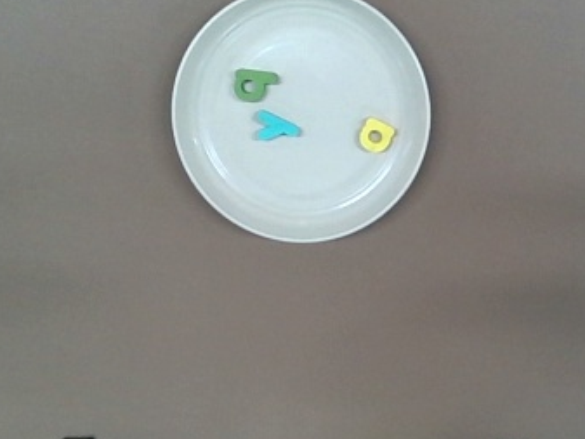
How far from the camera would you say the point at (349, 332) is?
0.590 metres

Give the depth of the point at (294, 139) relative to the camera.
0.541 metres

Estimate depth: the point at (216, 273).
0.583 metres

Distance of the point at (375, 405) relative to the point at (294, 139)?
0.253 metres

